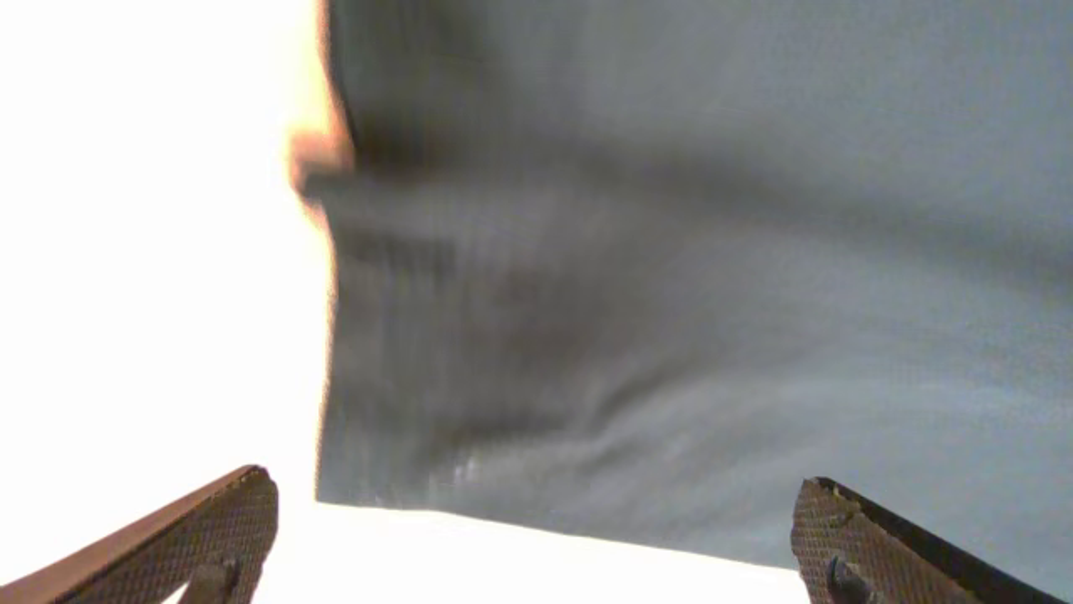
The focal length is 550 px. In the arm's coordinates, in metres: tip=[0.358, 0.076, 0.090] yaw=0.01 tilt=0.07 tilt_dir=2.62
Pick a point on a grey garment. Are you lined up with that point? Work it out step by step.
Grey garment: at (701, 212)
Where the gripper would land: (554, 289)
Gap right in the image ≈ 0.045 m
Gap up in the image ≈ 0.029 m
Image right, in the arm's axes = (cos(yaw), sin(yaw)) = (cos(0.01), sin(0.01)) = (1.000, 0.010)
Image up, in the arm's axes = (-sin(yaw), cos(yaw)) = (-0.010, 1.000)
Move = gap right * image right + gap up * image up = 0.045 * (1.000, 0.010) + 0.029 * (-0.010, 1.000) = (0.045, 0.029) m
Goal = tip + move = (0.358, 0.076) + (0.045, 0.029) = (0.403, 0.105) m
Length of the move = sqrt(0.045^2 + 0.029^2) = 0.054 m
Lined up (within 0.02 m)? 0.054 >= 0.02, so no
